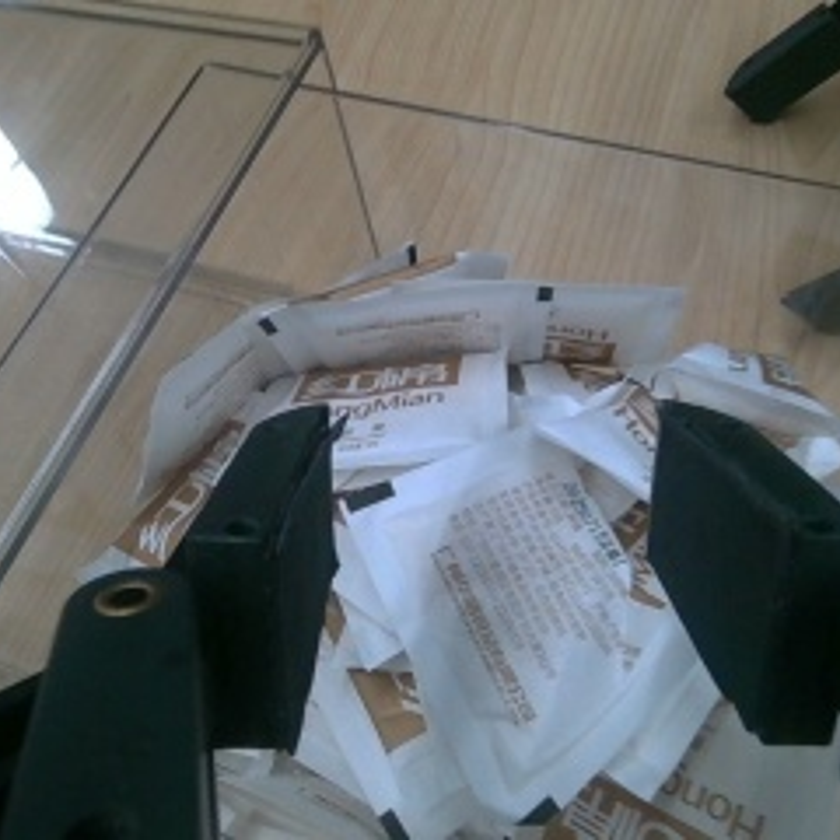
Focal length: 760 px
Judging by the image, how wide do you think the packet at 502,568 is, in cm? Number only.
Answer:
4.6
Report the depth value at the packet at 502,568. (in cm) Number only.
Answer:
14.5
